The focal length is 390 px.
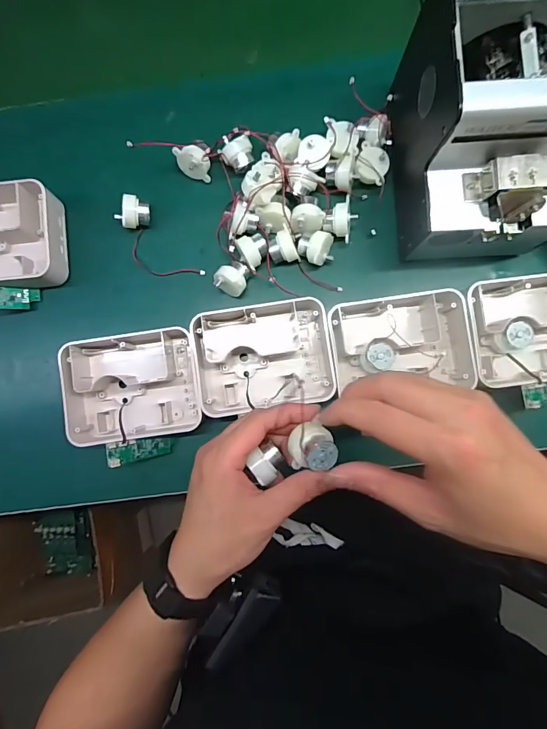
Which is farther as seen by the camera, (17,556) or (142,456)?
(17,556)

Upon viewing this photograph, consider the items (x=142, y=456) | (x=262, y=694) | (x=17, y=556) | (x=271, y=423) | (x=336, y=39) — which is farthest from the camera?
(x=17, y=556)

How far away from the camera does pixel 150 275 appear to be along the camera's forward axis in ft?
1.344

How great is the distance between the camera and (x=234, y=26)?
28.10 inches

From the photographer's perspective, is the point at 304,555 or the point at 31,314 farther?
the point at 304,555

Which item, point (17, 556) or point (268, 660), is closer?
point (268, 660)

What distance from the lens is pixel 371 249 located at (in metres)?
0.405

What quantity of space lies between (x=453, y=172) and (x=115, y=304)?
0.346 meters

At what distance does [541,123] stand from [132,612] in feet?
1.566

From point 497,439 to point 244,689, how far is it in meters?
0.402

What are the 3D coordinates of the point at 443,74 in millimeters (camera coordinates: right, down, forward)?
(124, -213, 284)

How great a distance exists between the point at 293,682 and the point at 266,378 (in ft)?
1.121

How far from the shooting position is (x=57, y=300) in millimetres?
408

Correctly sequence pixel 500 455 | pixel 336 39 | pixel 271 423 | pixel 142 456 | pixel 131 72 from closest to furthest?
pixel 500 455 < pixel 271 423 < pixel 142 456 < pixel 131 72 < pixel 336 39

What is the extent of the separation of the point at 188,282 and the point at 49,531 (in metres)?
0.871

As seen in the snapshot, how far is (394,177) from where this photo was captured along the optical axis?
40.1 centimetres

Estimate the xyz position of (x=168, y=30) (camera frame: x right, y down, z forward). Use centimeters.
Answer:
(-18.9, -59.8, 67.9)

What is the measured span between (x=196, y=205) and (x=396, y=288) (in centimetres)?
23.1

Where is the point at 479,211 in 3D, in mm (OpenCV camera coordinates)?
(172, -128, 326)

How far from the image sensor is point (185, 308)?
16.24 inches

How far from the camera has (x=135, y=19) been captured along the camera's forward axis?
25.55 inches

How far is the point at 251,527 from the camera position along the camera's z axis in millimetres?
269

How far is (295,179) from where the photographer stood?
385 millimetres
